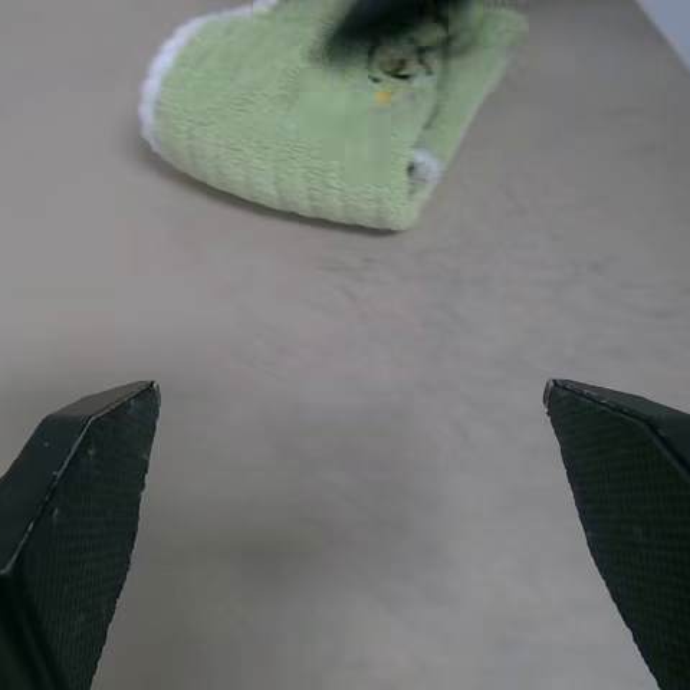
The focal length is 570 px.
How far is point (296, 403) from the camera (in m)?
0.17
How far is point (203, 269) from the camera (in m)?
0.20
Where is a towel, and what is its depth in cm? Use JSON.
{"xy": [348, 140], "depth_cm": 20.5}
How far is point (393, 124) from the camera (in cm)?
21.0
